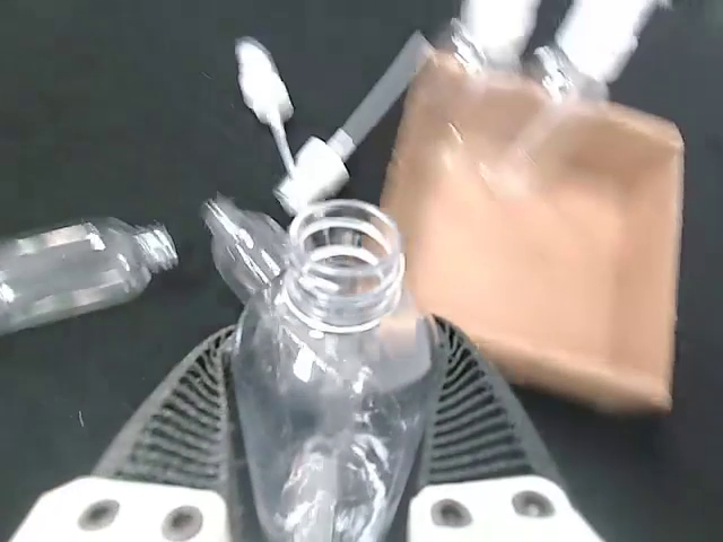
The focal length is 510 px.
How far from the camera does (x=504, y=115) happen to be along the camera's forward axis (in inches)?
12.39

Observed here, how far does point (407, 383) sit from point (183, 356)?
20.6 centimetres

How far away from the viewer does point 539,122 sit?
1.022 ft

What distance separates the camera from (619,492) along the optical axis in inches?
10.95

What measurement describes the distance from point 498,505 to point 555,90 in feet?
0.878

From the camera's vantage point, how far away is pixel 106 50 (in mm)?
338

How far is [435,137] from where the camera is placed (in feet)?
1.098

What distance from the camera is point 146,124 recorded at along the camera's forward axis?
1.059 feet

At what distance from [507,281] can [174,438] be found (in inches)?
10.04

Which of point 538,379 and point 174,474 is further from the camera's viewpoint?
point 538,379

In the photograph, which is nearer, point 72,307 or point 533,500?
point 533,500

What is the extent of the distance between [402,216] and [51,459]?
0.747 ft

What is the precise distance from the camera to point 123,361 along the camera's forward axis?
279 millimetres

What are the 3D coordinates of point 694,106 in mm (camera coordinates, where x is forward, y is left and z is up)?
(367, -242, 113)

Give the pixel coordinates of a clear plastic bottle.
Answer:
(340,283)

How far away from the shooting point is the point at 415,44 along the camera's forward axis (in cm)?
36.1

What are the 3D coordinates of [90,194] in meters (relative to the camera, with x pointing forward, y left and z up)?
(0.306, 0.156, 0.042)

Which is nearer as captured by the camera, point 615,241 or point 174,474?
point 174,474
